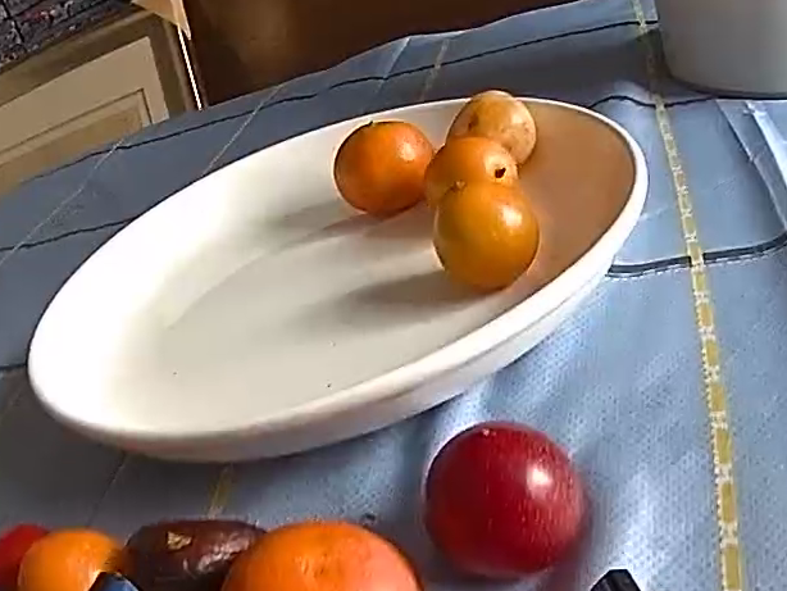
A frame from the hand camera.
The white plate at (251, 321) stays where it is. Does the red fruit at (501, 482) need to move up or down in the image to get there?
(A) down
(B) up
B
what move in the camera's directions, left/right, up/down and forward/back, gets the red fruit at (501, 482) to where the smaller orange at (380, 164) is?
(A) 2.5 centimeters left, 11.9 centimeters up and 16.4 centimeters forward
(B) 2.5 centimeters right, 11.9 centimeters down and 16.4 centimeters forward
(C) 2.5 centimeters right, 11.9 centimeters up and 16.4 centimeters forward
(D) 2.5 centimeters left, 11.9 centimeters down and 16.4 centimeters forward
A
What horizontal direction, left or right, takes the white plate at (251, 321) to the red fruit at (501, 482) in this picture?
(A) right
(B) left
A
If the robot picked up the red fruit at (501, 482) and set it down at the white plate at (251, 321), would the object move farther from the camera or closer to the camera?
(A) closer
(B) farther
B
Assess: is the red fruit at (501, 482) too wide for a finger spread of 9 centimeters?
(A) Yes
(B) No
B
